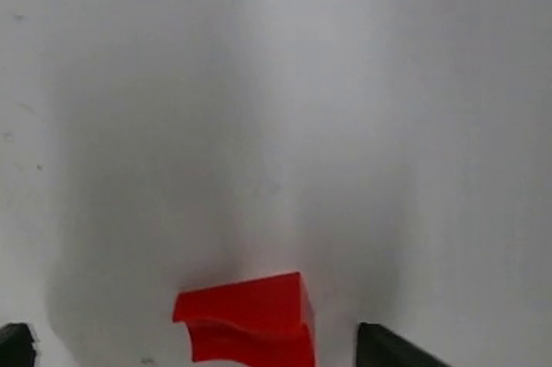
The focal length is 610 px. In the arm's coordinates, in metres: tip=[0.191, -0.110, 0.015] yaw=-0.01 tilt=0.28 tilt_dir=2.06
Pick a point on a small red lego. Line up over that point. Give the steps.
Small red lego: pixel (252, 323)
Spot straight below the gripper: (190, 336)
Gap right in the picture ≈ 0.015 m
Gap up in the picture ≈ 0.012 m
Picture right, in the arm's axes = (cos(yaw), sin(yaw)) = (cos(-0.01), sin(-0.01)) = (1.000, -0.010)
Picture up, in the arm's axes = (-sin(yaw), cos(yaw)) = (0.010, 1.000)
Move = gap right × picture right + gap up × picture up = 0.015 × (1.000, -0.010) + 0.012 × (0.010, 1.000) = (0.015, 0.012) m
New position = tip + move = (0.191, -0.110) + (0.015, 0.012) = (0.206, -0.098) m
Distance to move = √(0.015² + 0.012²) = 0.019 m
Lined up already (within 0.02 m)? 0.019 < 0.02, so yes
